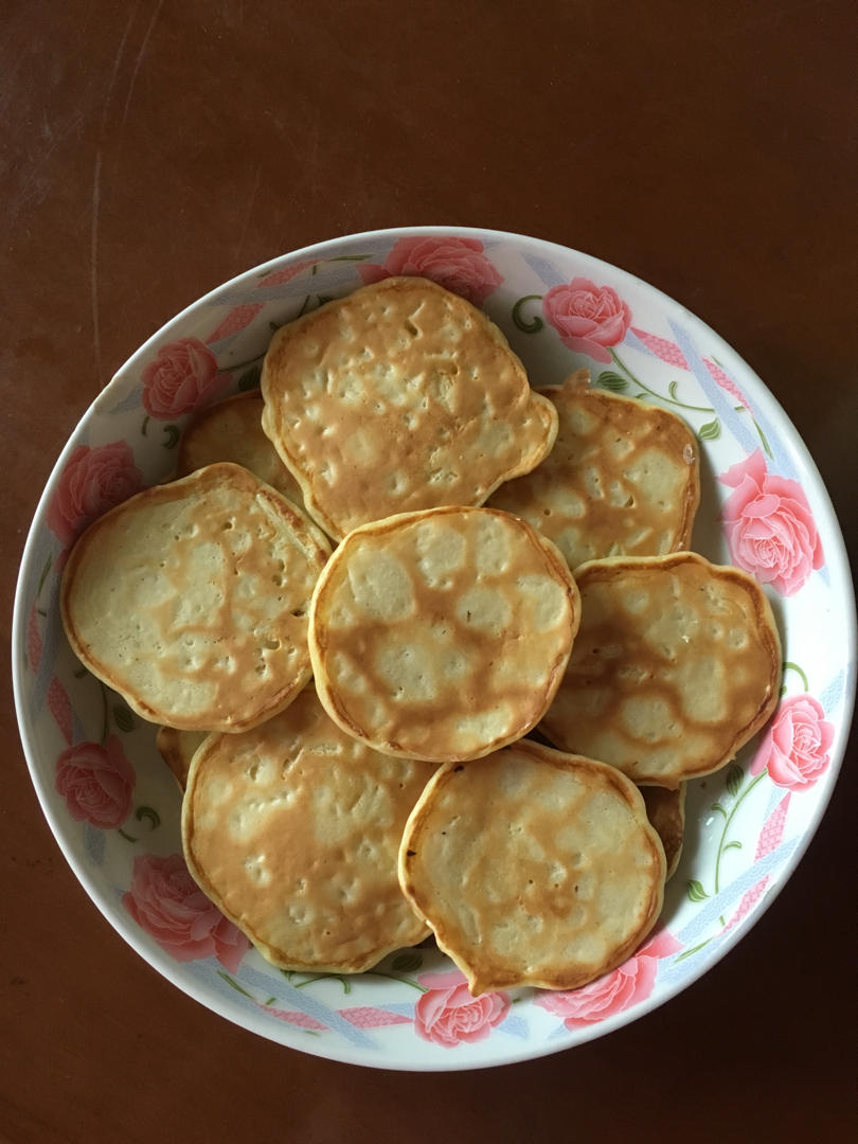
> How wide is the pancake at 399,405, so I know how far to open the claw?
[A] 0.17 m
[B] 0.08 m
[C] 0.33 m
[B]
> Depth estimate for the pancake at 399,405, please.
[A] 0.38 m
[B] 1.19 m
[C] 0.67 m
[A]
